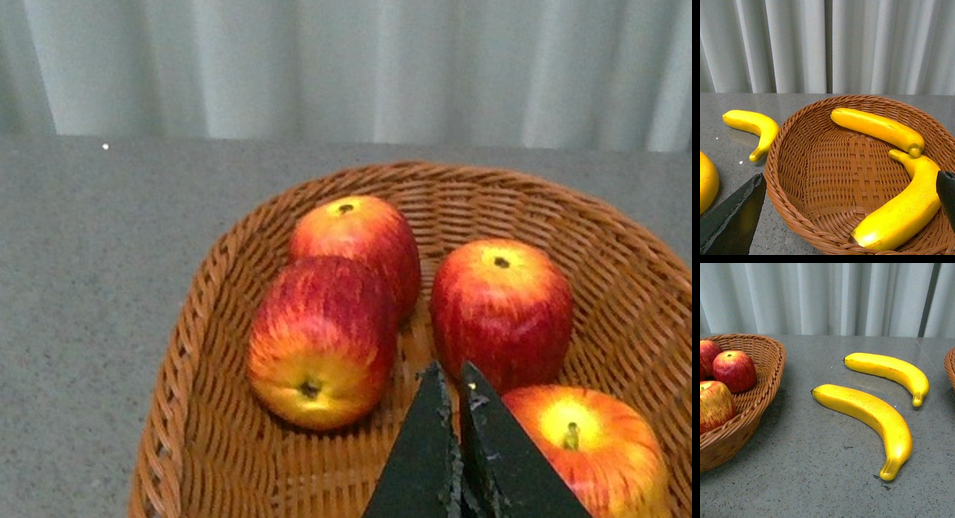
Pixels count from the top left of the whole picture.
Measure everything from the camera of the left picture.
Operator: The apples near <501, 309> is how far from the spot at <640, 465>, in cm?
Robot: 10.1 cm
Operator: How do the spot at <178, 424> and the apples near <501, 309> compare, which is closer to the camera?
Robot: the spot at <178, 424>
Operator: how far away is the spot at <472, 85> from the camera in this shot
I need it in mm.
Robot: 616 mm
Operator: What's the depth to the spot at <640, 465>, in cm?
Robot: 19.6 cm
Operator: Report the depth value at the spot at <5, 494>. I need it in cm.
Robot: 28.8 cm
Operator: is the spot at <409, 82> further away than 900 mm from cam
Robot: no
